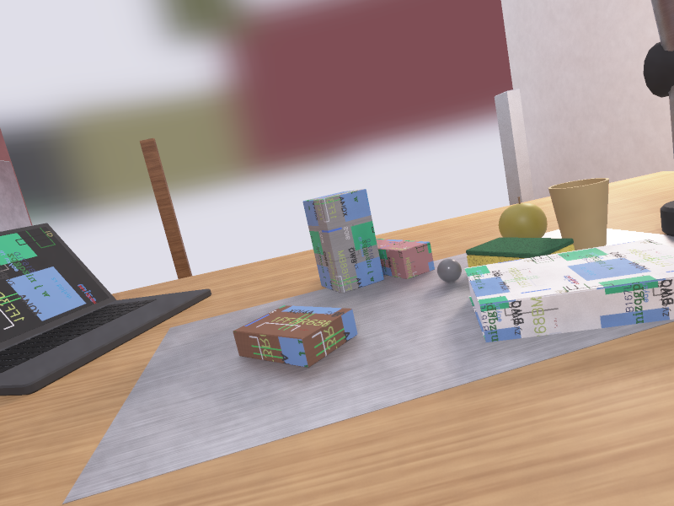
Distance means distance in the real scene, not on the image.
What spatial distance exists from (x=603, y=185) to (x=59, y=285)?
853 millimetres

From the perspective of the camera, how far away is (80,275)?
83.0cm

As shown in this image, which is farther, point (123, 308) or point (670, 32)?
point (123, 308)

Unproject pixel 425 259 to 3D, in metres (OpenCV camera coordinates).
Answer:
(0.121, 0.009, 0.613)

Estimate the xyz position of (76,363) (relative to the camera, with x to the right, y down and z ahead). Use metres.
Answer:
(-0.302, 0.128, 0.519)

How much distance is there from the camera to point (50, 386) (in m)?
0.48

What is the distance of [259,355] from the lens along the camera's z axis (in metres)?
0.43

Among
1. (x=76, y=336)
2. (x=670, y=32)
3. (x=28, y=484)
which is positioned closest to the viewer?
(x=28, y=484)

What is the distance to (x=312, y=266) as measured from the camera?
835 mm

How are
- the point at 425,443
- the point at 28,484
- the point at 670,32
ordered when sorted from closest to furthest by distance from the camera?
the point at 425,443
the point at 28,484
the point at 670,32

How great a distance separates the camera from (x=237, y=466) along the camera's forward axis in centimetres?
26.9

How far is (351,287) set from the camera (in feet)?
1.98

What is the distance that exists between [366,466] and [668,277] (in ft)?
0.86

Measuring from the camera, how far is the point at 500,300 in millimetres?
357

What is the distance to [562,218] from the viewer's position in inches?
22.17

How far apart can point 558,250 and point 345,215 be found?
0.26 m

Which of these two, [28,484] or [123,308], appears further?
[123,308]

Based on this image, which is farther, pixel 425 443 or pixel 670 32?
pixel 670 32

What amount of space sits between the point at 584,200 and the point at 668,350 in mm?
284

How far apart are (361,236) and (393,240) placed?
0.09 m

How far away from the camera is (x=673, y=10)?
0.48 metres

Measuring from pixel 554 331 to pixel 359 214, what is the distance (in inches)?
12.08

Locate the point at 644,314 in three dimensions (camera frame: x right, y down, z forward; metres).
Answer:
(0.231, 0.046, 0.337)
